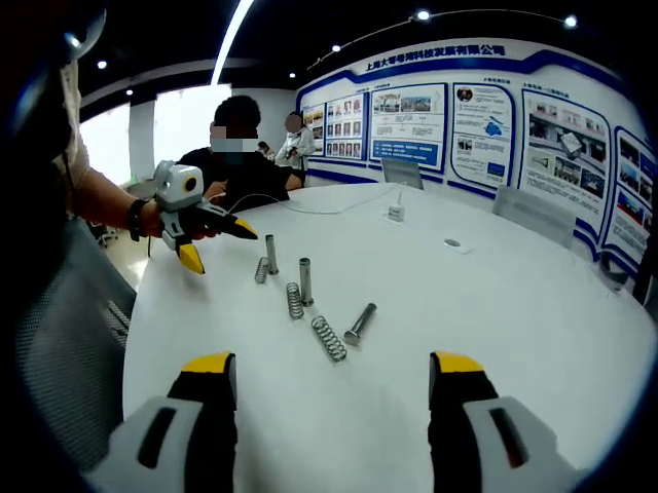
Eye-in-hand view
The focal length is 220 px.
1. depth from camera for the spot at (510, 276)
I need it in inches. Round it.
12 inches
2. What distance separates the spot at (271, 142) from the spot at (510, 276)? I need it in inches. Round it.
183 inches
3. Pick the nearer of the spot at (388, 202) and the spot at (156, 160).
the spot at (388, 202)
4. How far back from the lens is the spot at (271, 142)? I need it in inches. Round it.
157 inches
5. Assess if the spot at (385, 109) is at a larger distance from the camera than the spot at (458, 226). (yes/no)
yes
6. From this vantage point, how far off is the spot at (367, 406)? I need it in inches. Round it.
5 inches
